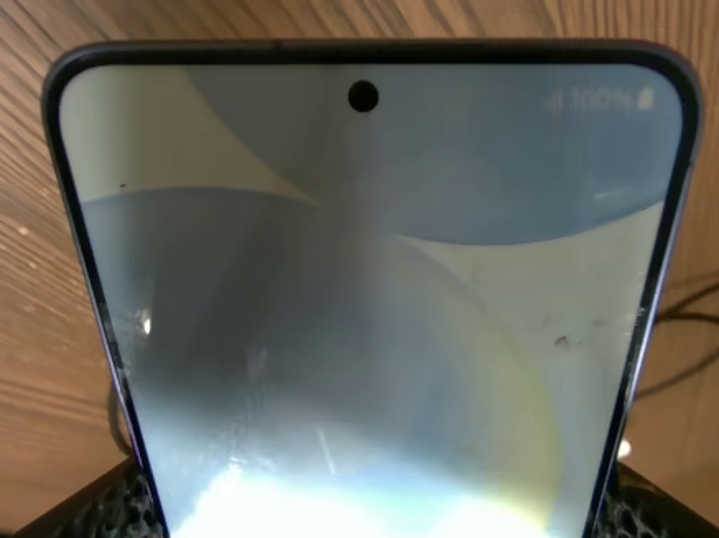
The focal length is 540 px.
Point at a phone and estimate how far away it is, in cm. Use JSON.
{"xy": [372, 213], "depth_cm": 6.7}
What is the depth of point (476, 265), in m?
0.069
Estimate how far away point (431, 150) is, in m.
0.063
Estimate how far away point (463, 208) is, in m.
0.065
